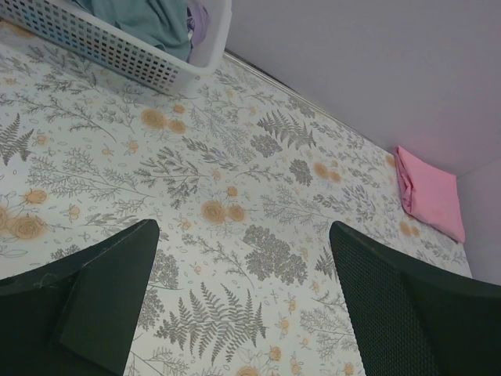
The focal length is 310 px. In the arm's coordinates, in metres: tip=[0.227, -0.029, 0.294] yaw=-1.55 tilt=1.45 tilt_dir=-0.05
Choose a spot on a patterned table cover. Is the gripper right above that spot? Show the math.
Patterned table cover: pixel (244, 174)
Going straight down, the gripper lands at: (121, 314)
Offset right in the image ≈ 0.157 m
Offset up in the image ≈ 0.248 m
Image right, in the arm's axes = (cos(yaw), sin(yaw)) = (cos(-1.55), sin(-1.55)) = (0.021, -1.000)
Image up, in the arm's axes = (-sin(yaw), cos(yaw)) = (1.000, 0.021)
Move = offset right × image right + offset up × image up = 0.157 × (0.021, -1.000) + 0.248 × (1.000, 0.021) = (0.251, -0.152) m
Goal = tip + move = (0.227, -0.029) + (0.251, -0.152) = (0.478, -0.181) m
Distance to move = √(0.251² + (-0.152)²) = 0.293 m
Lined up (within 0.02 m)? 0.293 ≥ 0.02, so no
